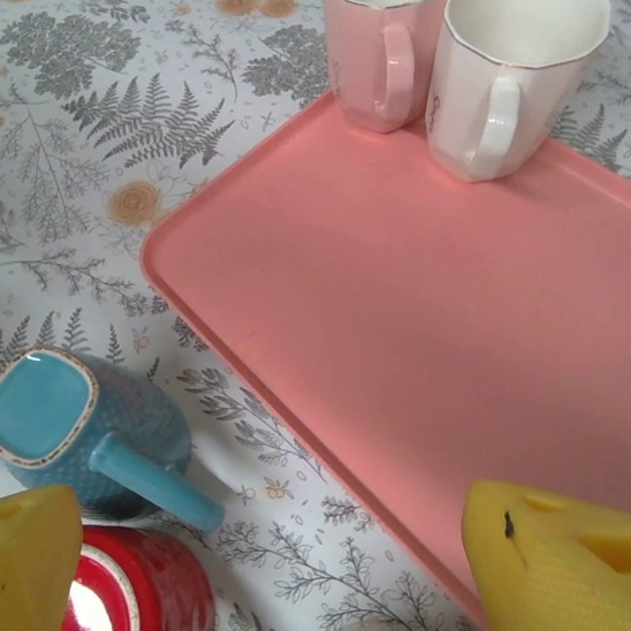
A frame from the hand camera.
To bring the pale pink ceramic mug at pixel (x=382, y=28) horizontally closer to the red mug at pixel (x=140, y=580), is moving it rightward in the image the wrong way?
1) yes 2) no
1
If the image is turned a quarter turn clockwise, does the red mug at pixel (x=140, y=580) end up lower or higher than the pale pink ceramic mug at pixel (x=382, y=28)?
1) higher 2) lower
1
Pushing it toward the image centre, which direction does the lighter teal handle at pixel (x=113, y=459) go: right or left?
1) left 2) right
2
